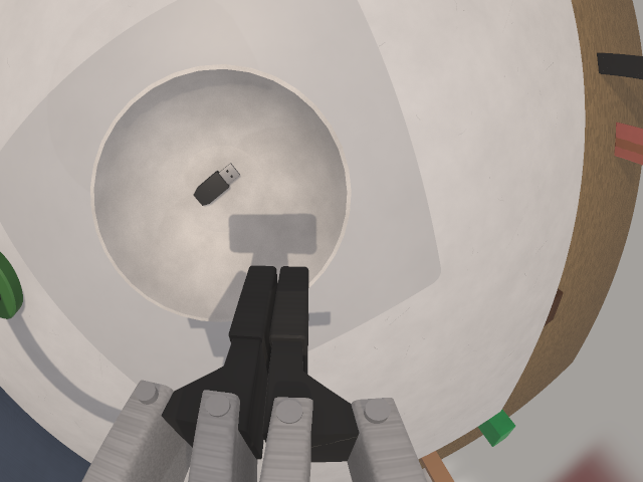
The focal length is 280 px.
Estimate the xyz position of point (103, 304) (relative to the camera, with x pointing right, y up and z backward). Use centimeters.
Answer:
(-22.5, -6.6, -22.3)

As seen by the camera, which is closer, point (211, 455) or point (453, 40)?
point (211, 455)

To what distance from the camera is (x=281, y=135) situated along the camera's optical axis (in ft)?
0.638

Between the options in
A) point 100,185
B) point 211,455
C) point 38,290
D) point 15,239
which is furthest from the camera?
point 38,290

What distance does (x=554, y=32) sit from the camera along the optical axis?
221 mm

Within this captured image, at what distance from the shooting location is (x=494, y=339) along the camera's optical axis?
443mm

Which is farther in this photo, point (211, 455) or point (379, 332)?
point (379, 332)

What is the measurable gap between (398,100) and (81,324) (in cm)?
40.3

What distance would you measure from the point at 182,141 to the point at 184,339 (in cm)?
20.3

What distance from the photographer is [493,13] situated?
19.9 cm

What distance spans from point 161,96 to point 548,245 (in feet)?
1.846

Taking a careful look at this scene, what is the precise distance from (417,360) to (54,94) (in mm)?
547

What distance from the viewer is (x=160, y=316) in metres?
0.246

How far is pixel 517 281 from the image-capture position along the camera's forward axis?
387 millimetres

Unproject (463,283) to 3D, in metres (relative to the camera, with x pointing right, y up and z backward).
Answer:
(0.192, -0.058, -0.342)

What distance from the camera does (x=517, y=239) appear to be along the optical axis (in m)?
0.343

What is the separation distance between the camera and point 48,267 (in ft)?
0.621
